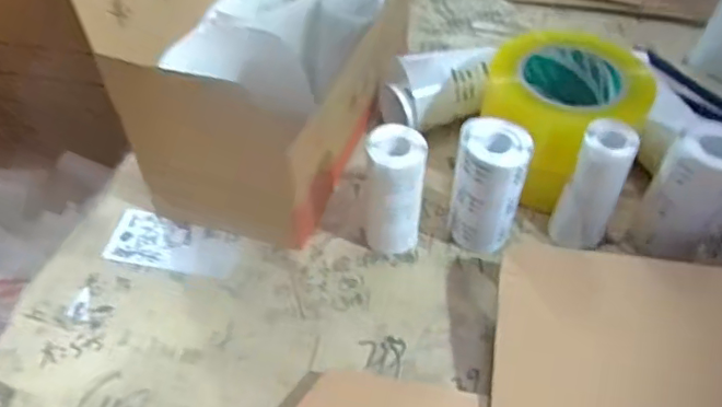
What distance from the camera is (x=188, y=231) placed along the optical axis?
494 millimetres

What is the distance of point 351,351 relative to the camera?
42.0cm

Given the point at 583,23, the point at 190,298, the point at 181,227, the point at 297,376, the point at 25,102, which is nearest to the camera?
the point at 297,376

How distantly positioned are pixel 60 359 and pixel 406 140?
0.275 m

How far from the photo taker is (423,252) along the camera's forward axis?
1.561ft

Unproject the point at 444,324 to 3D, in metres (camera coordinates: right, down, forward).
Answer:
(0.059, 0.085, 0.432)

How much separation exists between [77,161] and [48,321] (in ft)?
1.915

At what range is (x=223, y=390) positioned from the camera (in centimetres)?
40.1

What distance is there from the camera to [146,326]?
43.4cm

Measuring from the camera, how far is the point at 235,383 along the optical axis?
405 millimetres

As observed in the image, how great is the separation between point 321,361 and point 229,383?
0.203 ft

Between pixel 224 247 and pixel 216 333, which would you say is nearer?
pixel 216 333

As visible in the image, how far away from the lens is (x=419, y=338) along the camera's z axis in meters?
0.426

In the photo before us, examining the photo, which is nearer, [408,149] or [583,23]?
[408,149]

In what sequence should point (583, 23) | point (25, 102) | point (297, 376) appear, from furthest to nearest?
point (25, 102)
point (583, 23)
point (297, 376)

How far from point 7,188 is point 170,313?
666 mm

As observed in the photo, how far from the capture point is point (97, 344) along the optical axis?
0.424m

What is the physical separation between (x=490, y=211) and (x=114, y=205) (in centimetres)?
31.0

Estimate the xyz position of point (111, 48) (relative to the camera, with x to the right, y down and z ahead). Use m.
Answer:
(-0.164, -0.102, 0.403)

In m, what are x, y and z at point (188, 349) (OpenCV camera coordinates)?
(-0.118, 0.100, 0.421)

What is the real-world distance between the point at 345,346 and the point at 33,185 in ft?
2.457

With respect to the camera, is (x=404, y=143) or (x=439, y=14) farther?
(x=439, y=14)

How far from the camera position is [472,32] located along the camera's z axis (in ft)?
2.273
